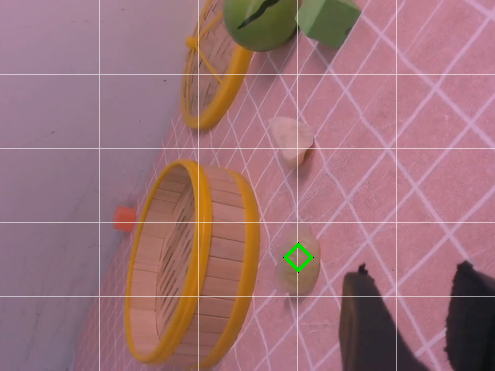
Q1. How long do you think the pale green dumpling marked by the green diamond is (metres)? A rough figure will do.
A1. approximately 0.06 m

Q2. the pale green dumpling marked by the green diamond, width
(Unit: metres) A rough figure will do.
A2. approximately 0.03 m

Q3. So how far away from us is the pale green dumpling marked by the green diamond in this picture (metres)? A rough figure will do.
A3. approximately 0.36 m

